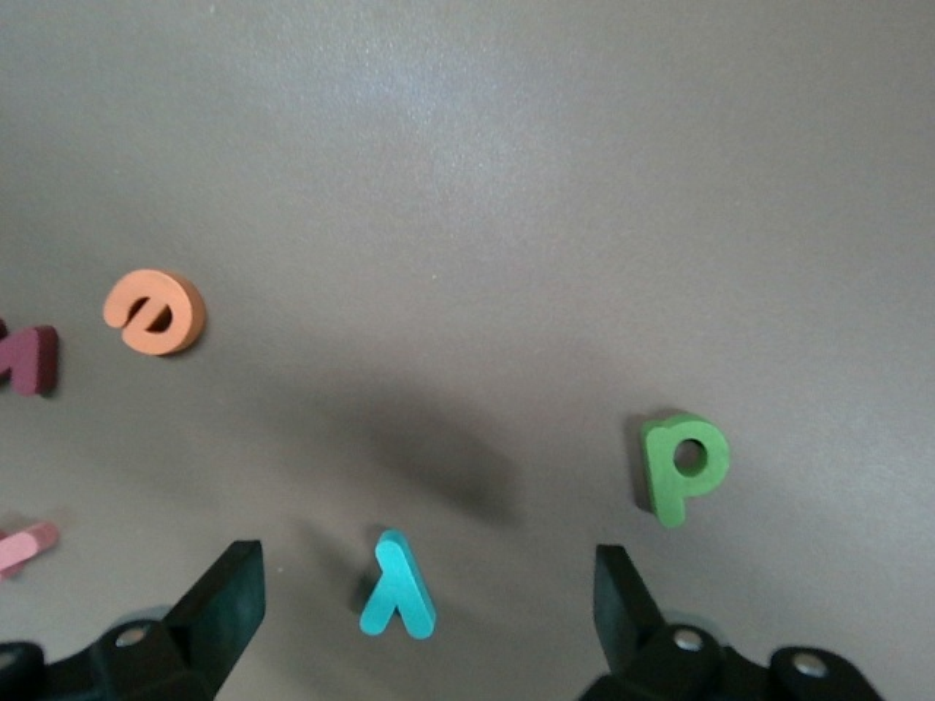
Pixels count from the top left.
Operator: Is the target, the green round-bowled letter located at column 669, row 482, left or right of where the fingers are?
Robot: Right.
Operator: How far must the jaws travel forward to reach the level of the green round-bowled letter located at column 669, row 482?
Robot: 9 mm.
